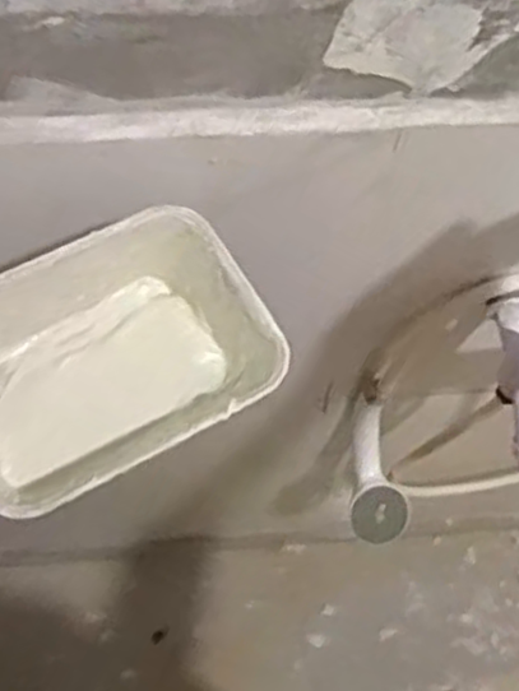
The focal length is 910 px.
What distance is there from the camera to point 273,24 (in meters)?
0.46

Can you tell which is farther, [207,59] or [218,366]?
[218,366]

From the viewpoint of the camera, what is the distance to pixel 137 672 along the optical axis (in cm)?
144.7

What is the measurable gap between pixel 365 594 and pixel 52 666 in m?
0.49

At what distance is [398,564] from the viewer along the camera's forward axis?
58.84 inches

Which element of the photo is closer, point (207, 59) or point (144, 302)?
point (207, 59)

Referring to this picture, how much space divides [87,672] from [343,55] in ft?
3.92

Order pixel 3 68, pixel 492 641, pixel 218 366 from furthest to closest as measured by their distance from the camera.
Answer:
1. pixel 492 641
2. pixel 218 366
3. pixel 3 68

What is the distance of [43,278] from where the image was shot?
0.49 metres

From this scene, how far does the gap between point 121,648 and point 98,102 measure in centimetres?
112.7

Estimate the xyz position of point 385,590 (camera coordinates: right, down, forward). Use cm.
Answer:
(20.1, 38.5, 148.8)

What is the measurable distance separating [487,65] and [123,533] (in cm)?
111.4

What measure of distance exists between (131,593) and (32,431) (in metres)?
1.00

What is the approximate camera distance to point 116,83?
49.1 cm

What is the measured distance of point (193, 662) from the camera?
1.46m

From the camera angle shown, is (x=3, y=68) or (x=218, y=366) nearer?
(x=3, y=68)

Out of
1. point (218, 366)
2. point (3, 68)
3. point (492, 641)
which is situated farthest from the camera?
point (492, 641)

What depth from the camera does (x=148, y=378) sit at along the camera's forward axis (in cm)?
54.1

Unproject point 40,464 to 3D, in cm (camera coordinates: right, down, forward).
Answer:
(-12.1, 6.4, 51.6)

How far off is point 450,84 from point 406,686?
1162 millimetres

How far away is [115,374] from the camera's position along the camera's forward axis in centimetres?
54.0

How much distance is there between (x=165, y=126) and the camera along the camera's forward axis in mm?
524

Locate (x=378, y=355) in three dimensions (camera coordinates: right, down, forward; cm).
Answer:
(11.1, 0.7, 85.6)
